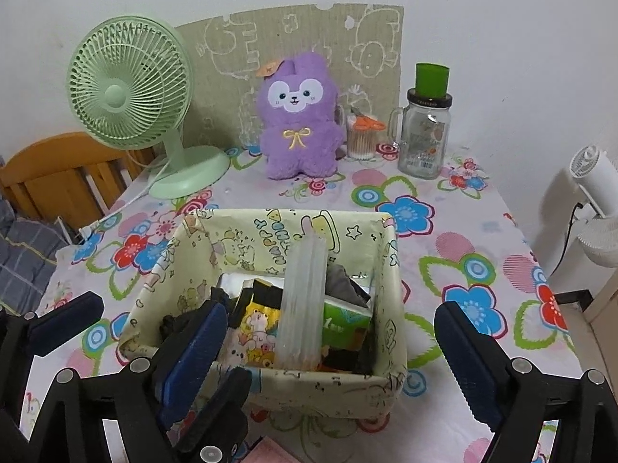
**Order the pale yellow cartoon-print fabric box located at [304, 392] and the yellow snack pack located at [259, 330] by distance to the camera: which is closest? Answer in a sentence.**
Weighing the pale yellow cartoon-print fabric box located at [304, 392] against the yellow snack pack located at [259, 330] for camera distance, the nearer is the pale yellow cartoon-print fabric box.

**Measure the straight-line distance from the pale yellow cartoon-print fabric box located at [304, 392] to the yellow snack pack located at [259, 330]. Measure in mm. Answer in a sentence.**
Between the pale yellow cartoon-print fabric box located at [304, 392] and the yellow snack pack located at [259, 330], the distance is 65 millimeters.

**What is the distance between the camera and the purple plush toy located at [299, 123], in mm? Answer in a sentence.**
Relative to the camera, the purple plush toy located at [299, 123] sits at a depth of 436 millimeters.

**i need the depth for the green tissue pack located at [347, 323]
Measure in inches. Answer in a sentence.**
Along the camera's viewing axis, the green tissue pack located at [347, 323] is 8.1 inches out.

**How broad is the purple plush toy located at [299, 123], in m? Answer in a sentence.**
From the image, the width of the purple plush toy located at [299, 123] is estimated at 0.123 meters.

